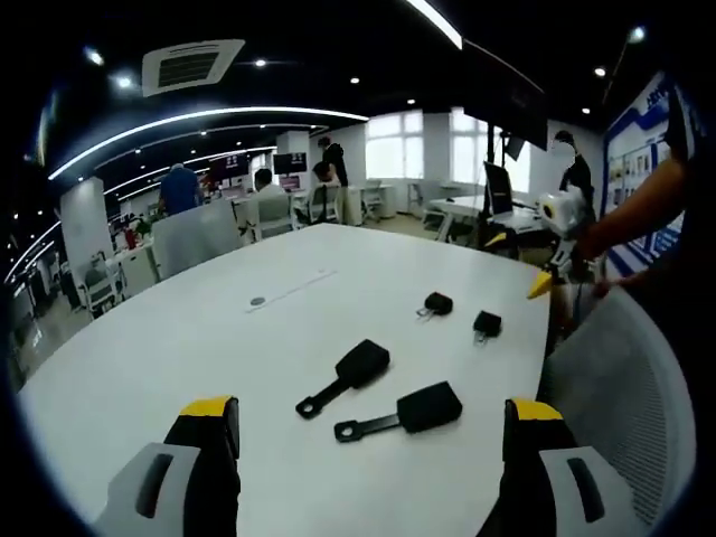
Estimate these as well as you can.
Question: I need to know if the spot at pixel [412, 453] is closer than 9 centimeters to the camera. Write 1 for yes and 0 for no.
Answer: 0

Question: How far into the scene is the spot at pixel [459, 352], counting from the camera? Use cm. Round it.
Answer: 36 centimeters

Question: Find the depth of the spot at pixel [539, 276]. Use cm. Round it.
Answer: 30 centimeters

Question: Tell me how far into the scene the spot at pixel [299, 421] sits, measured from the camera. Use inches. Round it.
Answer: 10 inches

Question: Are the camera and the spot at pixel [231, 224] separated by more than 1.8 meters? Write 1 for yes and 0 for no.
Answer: 0

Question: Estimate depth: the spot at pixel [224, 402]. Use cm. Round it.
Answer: 8 centimeters

